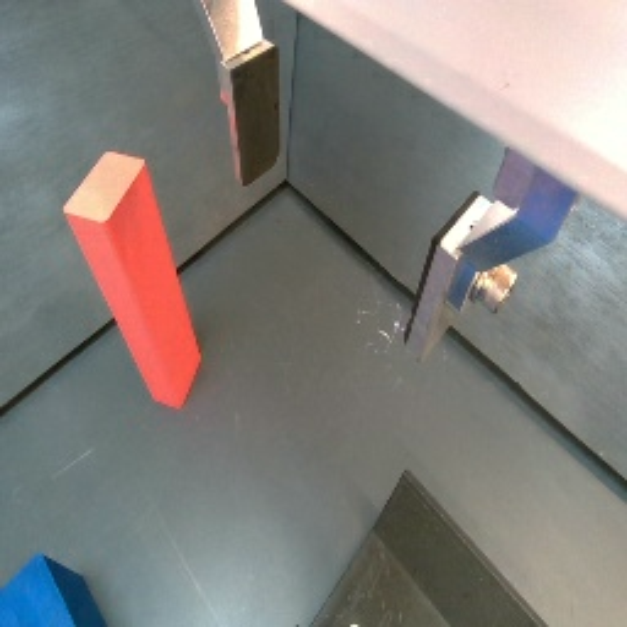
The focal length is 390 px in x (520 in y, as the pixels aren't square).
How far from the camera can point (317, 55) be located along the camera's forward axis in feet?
1.34

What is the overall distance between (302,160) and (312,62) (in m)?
0.08

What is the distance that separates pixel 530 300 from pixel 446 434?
10.5cm

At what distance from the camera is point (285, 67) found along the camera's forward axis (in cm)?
42.3

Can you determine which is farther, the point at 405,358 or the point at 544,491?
the point at 405,358

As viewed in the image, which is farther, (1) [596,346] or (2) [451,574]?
(1) [596,346]

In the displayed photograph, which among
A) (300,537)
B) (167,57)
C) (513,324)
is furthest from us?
(167,57)

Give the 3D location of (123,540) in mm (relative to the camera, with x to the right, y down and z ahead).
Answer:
(-126, 116, 263)

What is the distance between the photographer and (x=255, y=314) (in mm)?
354

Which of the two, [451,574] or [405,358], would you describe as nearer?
[451,574]

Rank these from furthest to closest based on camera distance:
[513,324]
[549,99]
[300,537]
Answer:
[513,324], [300,537], [549,99]

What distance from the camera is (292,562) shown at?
0.26 metres

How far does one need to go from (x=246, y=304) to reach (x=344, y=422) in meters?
0.12

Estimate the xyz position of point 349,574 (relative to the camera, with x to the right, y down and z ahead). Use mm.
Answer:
(28, 126, 248)

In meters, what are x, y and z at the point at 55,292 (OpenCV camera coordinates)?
(-0.210, -0.015, 0.317)

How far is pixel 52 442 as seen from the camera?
296 mm

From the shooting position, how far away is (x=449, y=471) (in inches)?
11.28

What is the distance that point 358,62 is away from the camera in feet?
1.25

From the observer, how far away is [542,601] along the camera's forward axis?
0.25 m

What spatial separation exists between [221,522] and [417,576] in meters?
0.13

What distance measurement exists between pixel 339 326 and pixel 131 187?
19.8 centimetres

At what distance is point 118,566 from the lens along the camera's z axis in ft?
0.84

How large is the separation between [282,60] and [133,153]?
0.596 ft
